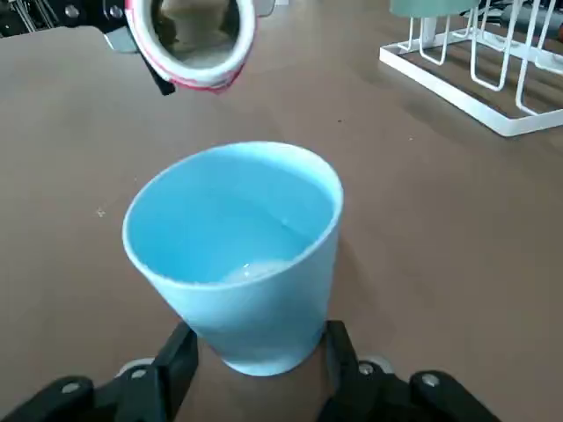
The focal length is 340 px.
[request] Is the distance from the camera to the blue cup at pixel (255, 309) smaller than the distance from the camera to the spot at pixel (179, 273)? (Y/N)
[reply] Y
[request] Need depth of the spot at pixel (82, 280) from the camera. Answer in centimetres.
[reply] 21.1 centimetres
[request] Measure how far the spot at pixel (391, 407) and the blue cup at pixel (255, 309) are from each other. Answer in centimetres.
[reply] 4.7 centimetres
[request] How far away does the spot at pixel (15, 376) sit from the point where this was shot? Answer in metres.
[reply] 0.168 metres
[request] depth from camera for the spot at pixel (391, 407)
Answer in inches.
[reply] 3.7 inches
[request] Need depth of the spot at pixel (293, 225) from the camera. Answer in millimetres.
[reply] 163 millimetres
